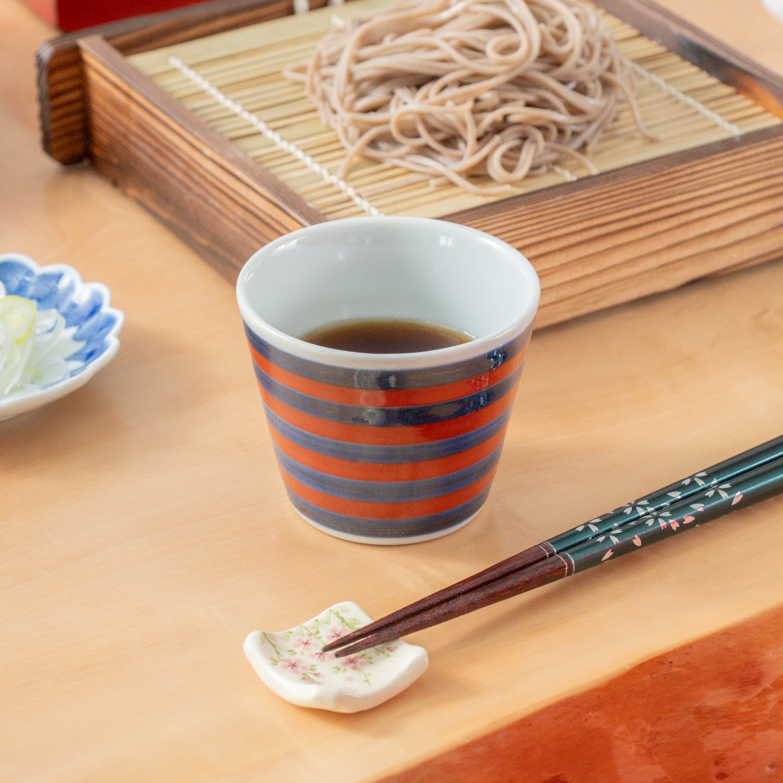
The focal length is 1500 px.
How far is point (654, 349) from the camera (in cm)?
51.5
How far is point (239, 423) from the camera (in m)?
0.476
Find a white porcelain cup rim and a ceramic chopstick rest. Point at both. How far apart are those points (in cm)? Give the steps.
White porcelain cup rim: at (403, 230), depth ≈ 43.1 cm
Ceramic chopstick rest: at (332, 672), depth ≈ 37.5 cm
Offset in the image plane ≈ 11.8 cm
Depth offset = 43.1 - 37.5 = 5.6 cm
Distance = √(offset in the image plane² + depth offset²) = √(11.8² + 5.6²) = 13.1 cm
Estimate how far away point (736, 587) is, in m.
0.407
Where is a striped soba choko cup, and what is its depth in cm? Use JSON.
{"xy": [386, 400], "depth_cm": 38.0}
